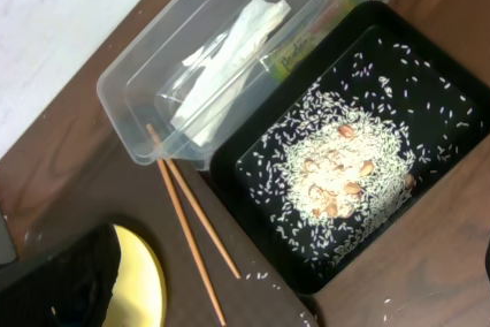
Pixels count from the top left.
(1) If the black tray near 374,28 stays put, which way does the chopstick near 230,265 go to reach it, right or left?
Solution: right
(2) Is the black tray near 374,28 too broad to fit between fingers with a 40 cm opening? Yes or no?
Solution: no
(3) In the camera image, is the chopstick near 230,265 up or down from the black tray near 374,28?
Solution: down
